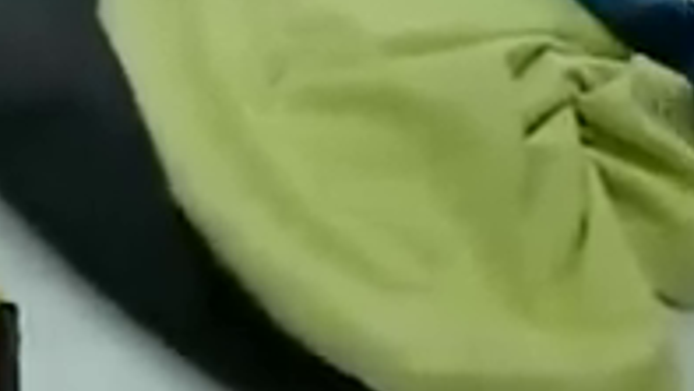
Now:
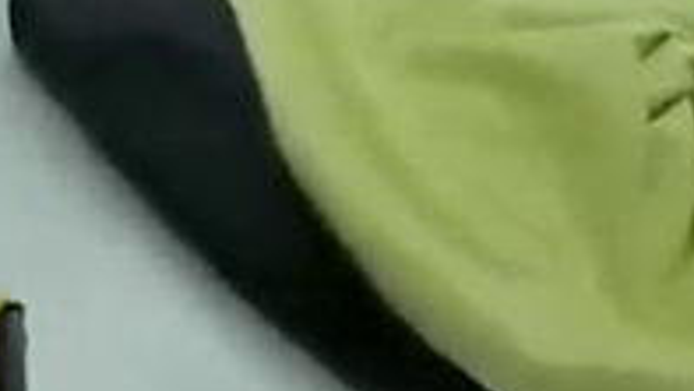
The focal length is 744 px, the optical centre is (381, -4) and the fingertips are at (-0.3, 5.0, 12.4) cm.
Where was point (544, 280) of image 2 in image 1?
[431, 290]
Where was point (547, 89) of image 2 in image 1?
[426, 113]
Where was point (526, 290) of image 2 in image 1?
[413, 301]
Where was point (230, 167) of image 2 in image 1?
[129, 214]
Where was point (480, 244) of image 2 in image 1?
[367, 263]
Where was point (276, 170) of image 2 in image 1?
[171, 214]
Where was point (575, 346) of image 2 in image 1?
[465, 350]
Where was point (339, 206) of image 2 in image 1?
[231, 241]
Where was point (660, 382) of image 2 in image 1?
[552, 376]
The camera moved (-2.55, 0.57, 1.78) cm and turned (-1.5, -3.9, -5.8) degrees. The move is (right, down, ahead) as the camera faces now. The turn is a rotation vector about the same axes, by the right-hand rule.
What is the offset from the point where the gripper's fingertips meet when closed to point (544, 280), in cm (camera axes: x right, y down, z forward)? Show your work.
Match in image 1: (431, 290)
Lens distortion: too large to triangulate
Depth ~ 18.8 cm
Right of the camera ~ 4.4 cm
Down from the camera ~ 7.7 cm
From the fingertips = (right, down, depth) - fingertips = (4.4, 7.7, 18.8) - (-0.3, 5.0, 12.4) = (4.7, 2.7, 6.4) cm
Would the fingertips close on that exact spot? no
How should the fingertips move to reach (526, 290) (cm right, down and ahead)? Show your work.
Match in image 1: (413, 301)
Lens distortion: too large to triangulate
Depth ~ 18.3 cm
Right of the camera ~ 3.8 cm
Down from the camera ~ 7.8 cm
From the fingertips = (right, down, depth) - fingertips = (3.8, 7.8, 18.3) - (-0.3, 5.0, 12.4) = (4.1, 2.8, 5.9) cm
Would the fingertips close on that exact spot? no
